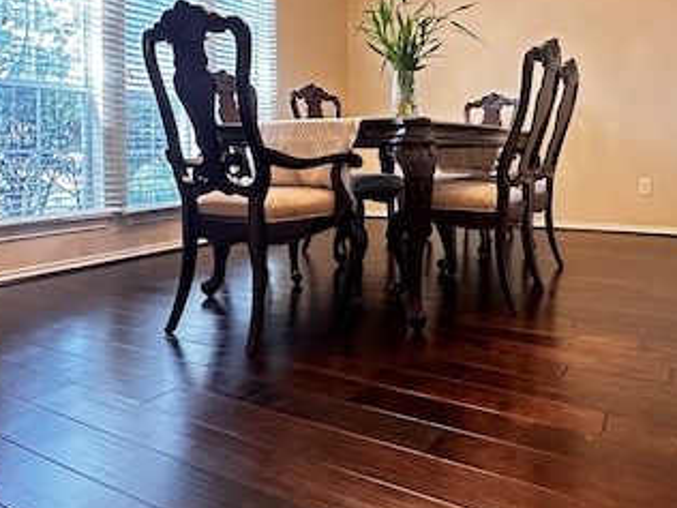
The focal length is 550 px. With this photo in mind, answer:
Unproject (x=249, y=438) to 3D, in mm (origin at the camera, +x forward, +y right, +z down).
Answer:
(1287, -175, 371)

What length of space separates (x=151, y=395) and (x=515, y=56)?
3814mm

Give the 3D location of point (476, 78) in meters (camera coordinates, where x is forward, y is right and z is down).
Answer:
(4.39, 1.20, -1.52)

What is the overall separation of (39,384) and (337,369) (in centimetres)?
78

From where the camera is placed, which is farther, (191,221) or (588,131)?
(588,131)

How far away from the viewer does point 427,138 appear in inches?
72.9

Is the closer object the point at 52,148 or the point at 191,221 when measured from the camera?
the point at 191,221

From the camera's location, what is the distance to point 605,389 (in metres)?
1.42

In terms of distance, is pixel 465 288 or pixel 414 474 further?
pixel 465 288

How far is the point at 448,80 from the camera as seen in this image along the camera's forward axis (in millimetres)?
4507

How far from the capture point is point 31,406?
1.51 m

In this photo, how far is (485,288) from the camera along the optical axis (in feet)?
8.15

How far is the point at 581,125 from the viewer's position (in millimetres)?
4030

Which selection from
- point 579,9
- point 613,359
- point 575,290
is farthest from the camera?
point 579,9

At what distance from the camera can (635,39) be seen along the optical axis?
145 inches

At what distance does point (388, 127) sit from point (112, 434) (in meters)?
1.25

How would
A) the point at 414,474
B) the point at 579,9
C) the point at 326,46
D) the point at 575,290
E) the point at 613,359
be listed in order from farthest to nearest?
1. the point at 326,46
2. the point at 579,9
3. the point at 575,290
4. the point at 613,359
5. the point at 414,474

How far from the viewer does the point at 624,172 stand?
12.9ft

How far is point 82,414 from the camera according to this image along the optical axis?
1.44 metres

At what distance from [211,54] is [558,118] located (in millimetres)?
2392

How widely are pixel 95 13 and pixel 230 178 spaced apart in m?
1.83

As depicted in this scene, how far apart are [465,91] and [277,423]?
3.79 metres

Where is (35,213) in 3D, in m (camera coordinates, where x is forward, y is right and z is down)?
(2.95, -1.49, -0.25)
